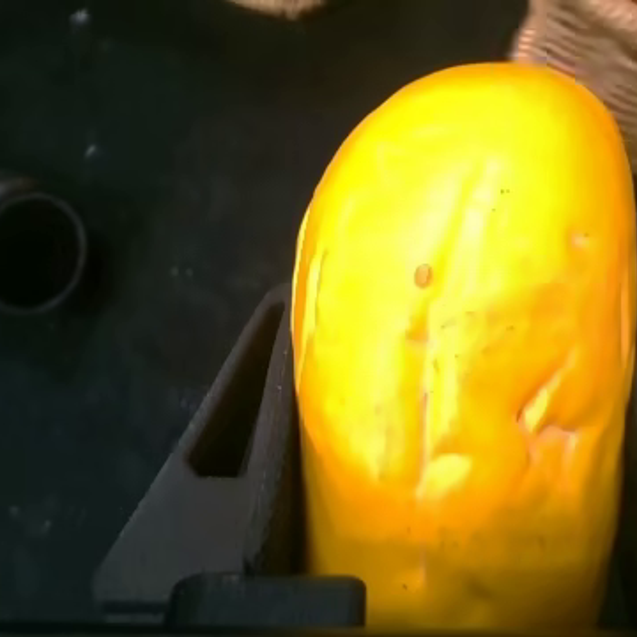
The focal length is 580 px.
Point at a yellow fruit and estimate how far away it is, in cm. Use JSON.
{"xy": [466, 310], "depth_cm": 8.4}
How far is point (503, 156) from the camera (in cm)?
9.0
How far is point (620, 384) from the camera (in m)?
0.091
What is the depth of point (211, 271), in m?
0.203
